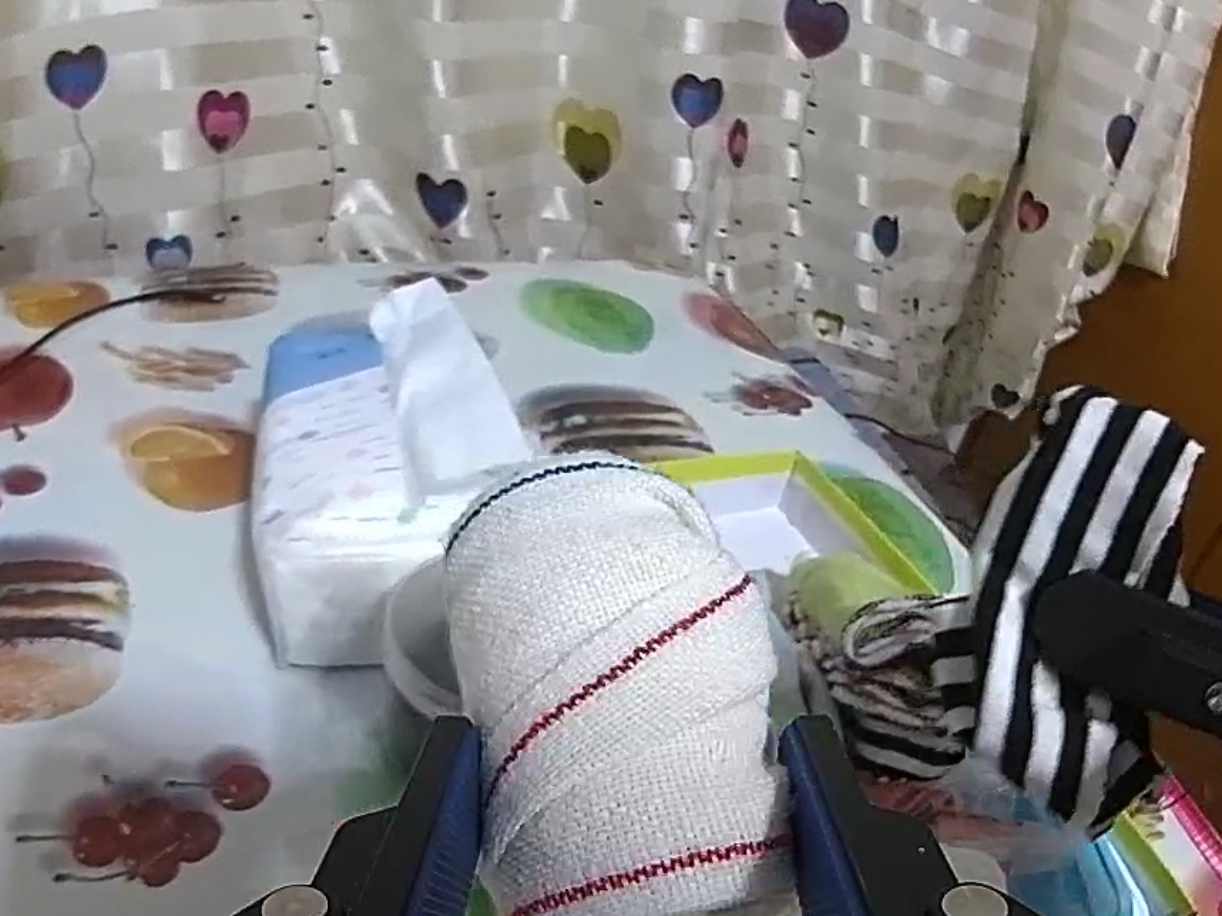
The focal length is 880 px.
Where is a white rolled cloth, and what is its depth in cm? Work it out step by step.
Location: (615, 685)
Edge pixels: (476, 729), (772, 686)
Size in pixels = sqrt((772 - 476)^2 + (729 - 686)^2) = 299 px
Actual size ≈ 4.1 cm
Depth = focal length * actual size / size in pixels = 880 * 4.1 / 299 = 12.1 cm
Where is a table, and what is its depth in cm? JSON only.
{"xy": [60, 456], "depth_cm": 34.9}
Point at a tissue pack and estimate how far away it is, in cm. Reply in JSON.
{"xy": [359, 499], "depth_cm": 26.8}
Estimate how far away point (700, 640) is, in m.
0.117
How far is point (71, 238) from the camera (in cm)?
53.6
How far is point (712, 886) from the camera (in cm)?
9.9
